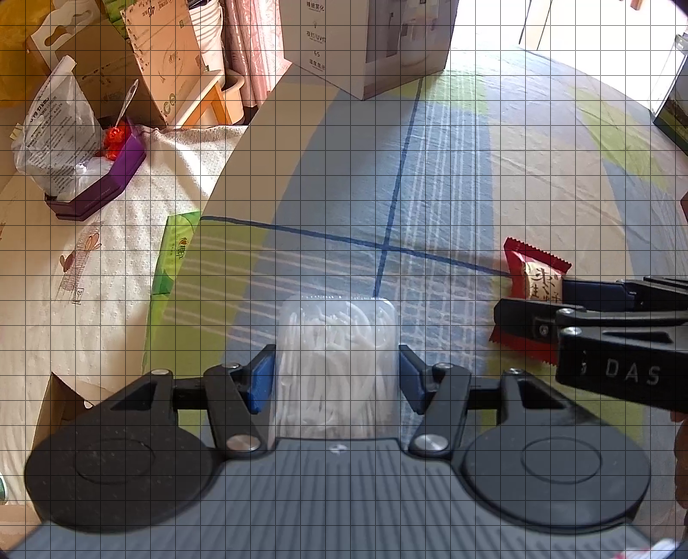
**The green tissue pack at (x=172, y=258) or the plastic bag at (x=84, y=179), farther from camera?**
The plastic bag

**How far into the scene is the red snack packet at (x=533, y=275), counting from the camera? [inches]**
6.4 inches

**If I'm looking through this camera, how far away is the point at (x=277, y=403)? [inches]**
5.0 inches

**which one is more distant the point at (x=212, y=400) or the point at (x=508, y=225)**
The point at (x=508, y=225)

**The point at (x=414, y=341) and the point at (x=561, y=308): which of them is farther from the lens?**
The point at (x=414, y=341)

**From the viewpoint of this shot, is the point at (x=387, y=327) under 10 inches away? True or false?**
True

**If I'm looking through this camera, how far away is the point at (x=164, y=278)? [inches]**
15.5 inches

